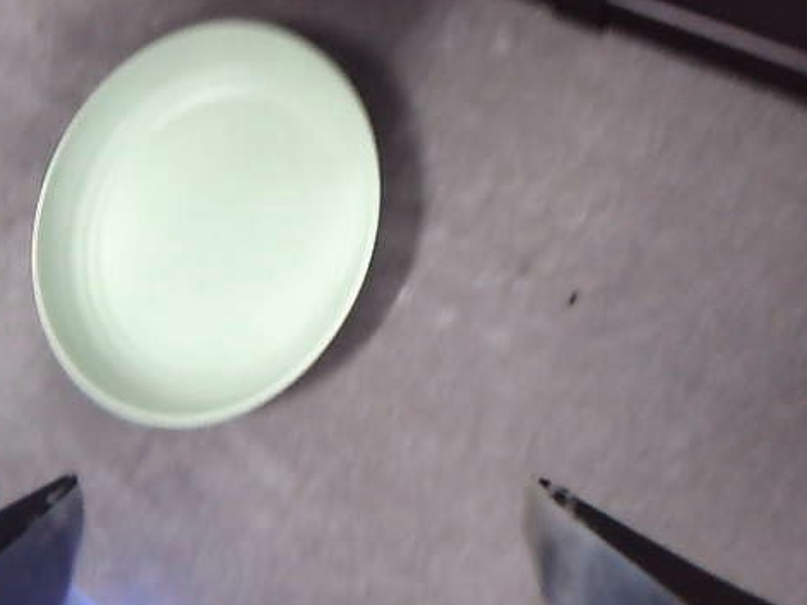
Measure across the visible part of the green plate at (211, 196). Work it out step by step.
True span ≈ 20.4 cm
Edge pixels: (140, 420), (271, 26)
Span in the image = sqrt((271 - 140)^2 + (420 - 26)^2) = 415 px
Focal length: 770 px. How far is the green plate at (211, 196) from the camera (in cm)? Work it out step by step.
Depth = focal length * true span / span in the image = 770 * 20.4 / 415 = 37.9 cm
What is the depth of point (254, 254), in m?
0.395
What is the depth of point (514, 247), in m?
0.342
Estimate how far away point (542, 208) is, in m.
0.340
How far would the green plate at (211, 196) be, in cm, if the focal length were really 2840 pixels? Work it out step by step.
Depth = focal length * true span / span in the image = 2840 * 20.4 / 415 = 139.6 cm
